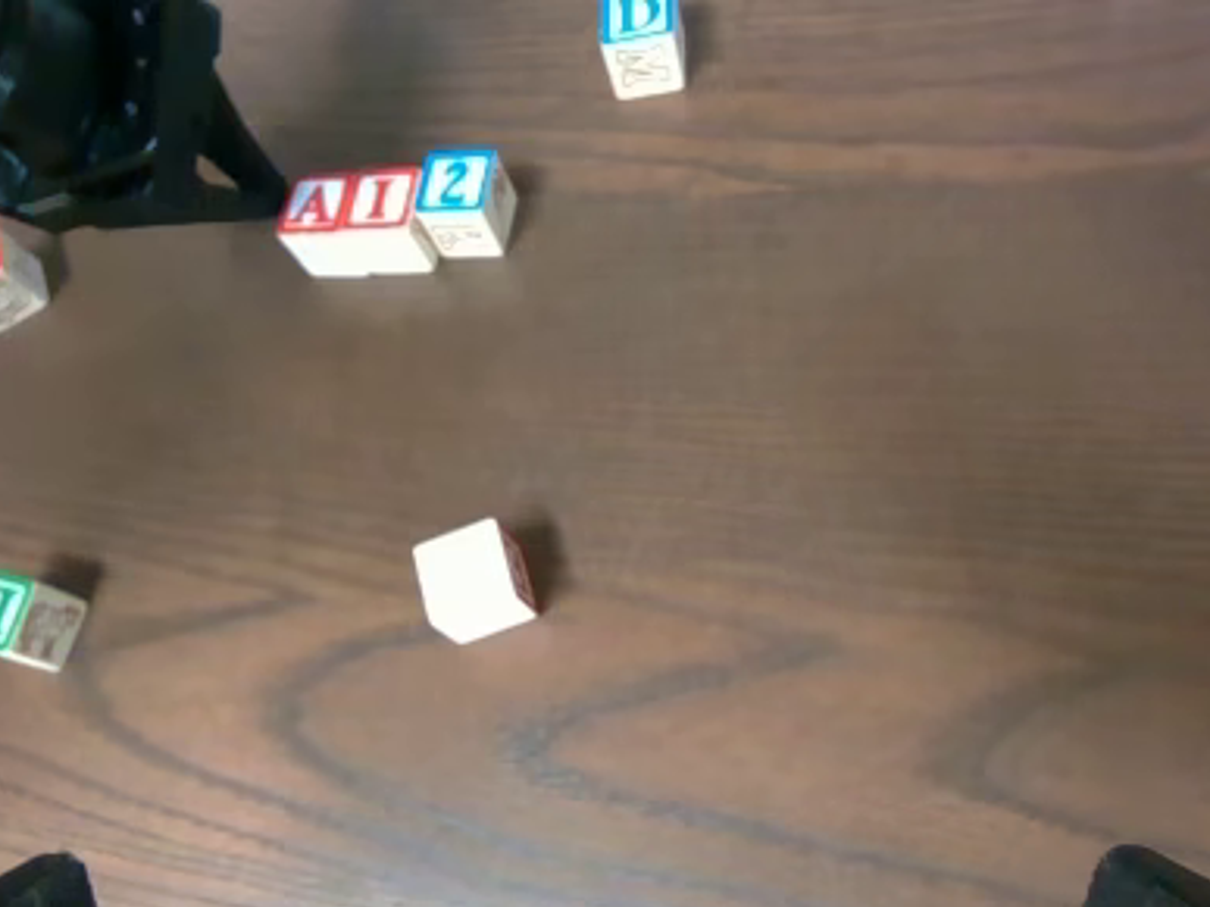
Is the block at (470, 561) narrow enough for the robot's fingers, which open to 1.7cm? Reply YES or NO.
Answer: NO
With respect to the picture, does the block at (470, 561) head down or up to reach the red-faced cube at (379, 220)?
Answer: up
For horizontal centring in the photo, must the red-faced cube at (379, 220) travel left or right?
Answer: right
